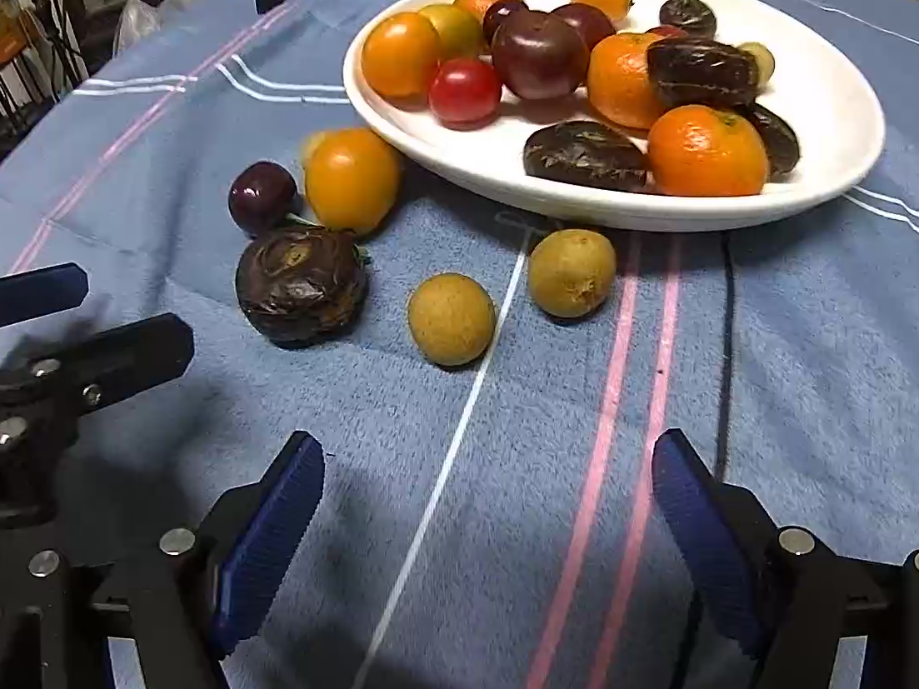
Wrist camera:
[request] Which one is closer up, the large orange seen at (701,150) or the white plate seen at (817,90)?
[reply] large orange
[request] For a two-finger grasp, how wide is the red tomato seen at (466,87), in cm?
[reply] 3.0
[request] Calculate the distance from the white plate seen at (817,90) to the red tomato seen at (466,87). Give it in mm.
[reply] 179
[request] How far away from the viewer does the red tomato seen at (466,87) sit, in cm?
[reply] 19.5
